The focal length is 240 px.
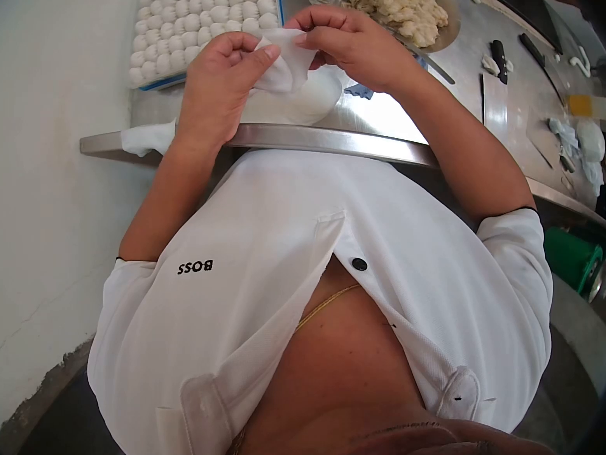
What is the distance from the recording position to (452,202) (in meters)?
0.280

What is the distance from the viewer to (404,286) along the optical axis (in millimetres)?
146

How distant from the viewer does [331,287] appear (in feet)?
0.532

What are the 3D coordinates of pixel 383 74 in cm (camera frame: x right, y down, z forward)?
(7.4, -13.1, 16.8)

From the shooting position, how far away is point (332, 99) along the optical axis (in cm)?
38.5

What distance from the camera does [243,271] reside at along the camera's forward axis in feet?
0.516

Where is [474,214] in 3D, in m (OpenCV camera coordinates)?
(0.212, -0.013, 0.237)

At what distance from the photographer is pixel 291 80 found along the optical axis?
23.0 cm

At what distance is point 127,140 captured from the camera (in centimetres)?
25.9

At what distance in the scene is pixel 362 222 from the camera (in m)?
0.183

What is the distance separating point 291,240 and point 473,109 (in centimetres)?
49.9

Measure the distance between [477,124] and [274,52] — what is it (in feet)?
0.732

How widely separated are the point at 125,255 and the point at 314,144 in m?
0.286

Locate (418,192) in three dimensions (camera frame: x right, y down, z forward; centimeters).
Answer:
(12.3, -3.5, 23.1)

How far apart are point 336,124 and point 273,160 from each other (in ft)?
0.651

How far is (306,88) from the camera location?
379 millimetres
